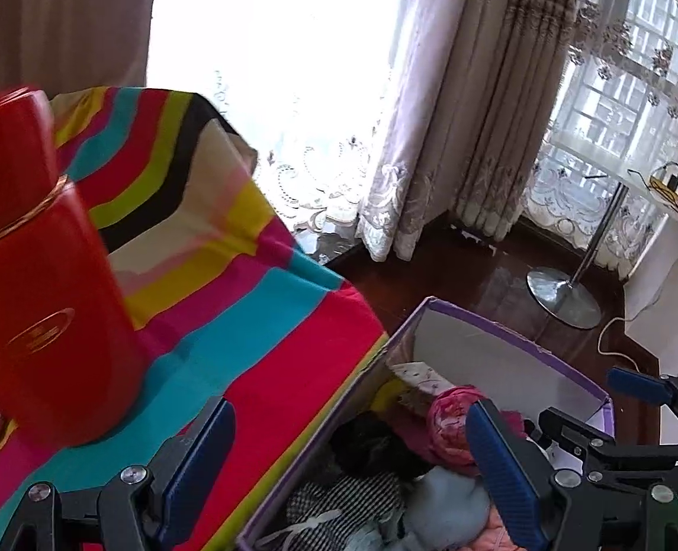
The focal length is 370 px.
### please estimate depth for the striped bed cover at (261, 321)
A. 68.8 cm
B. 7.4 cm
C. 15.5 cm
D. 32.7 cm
D.

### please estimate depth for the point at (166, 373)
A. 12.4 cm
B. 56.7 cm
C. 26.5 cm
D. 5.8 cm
C.

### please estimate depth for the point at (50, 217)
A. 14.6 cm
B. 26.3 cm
A.

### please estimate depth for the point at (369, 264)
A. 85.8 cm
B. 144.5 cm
B.

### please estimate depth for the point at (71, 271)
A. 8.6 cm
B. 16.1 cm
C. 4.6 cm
B.

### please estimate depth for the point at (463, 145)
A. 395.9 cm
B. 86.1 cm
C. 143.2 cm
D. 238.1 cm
C.

